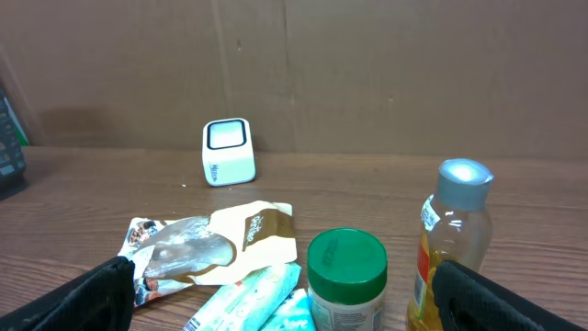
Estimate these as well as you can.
Operator: Is the yellow bottle rightward of where the gripper currently is?
Robot: yes
Operator: If the end effector travels 5 cm straight along where it's pointed, does it stop short of the yellow bottle?
Robot: yes
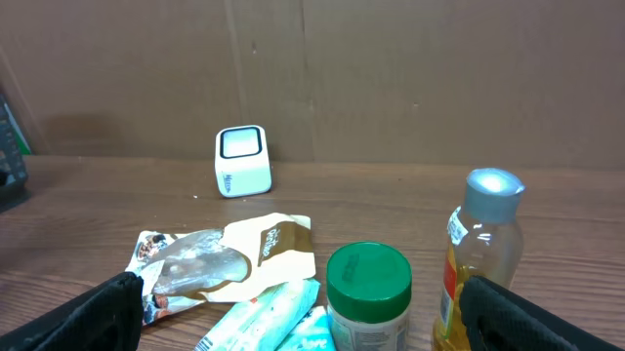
Operator: Is the green-lidded jar at 369,272 rightward of where the gripper currently is?
Robot: yes
Operator: If the end effector travels 20 cm straight along where it's pointed, does it stop short of the green-lidded jar at 369,272?
Robot: no
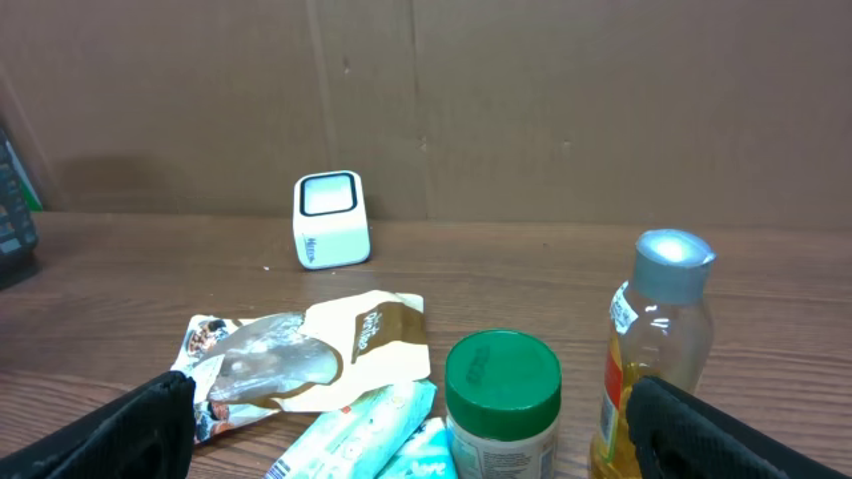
Operator: Is the yellow bottle rightward of where the gripper currently is?
Robot: yes
Operator: If the end effector travels 6 cm straight along where it's pointed, does it stop short of the yellow bottle?
Robot: yes
